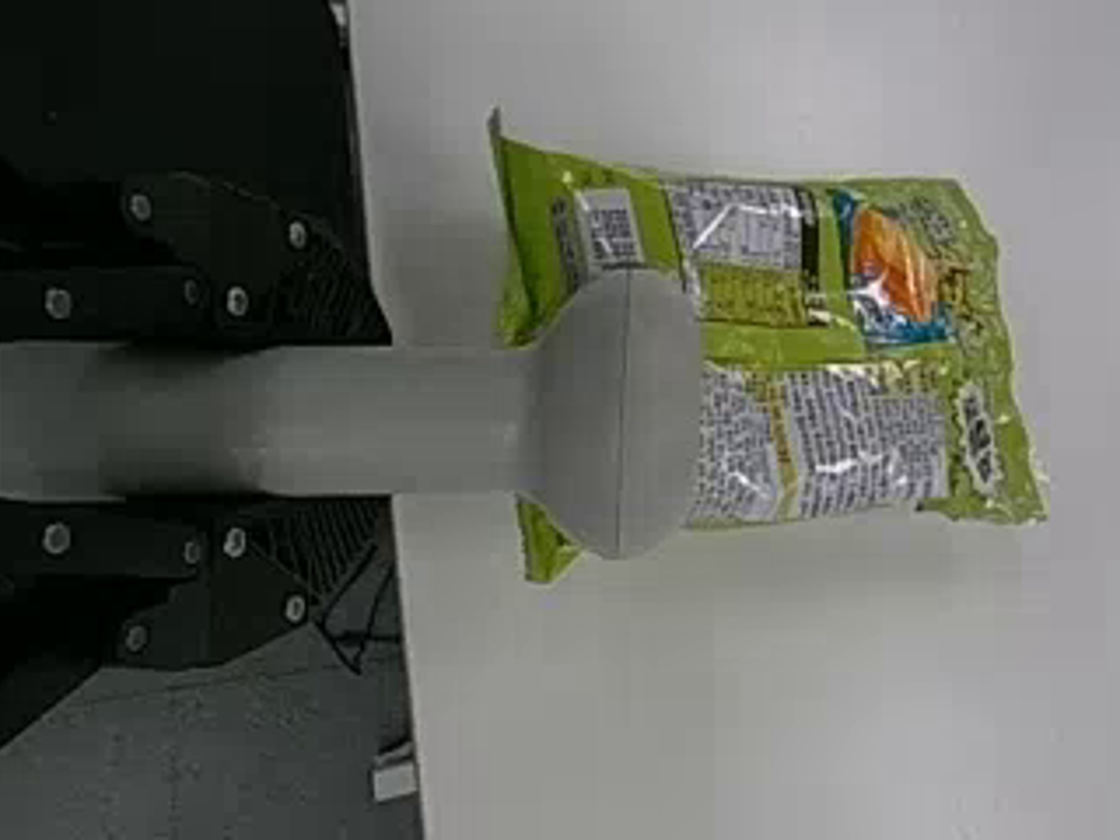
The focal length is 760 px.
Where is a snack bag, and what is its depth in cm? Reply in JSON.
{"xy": [834, 271], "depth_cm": 30.4}
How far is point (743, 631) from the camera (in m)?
0.306
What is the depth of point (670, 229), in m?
0.281
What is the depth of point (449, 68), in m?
0.322
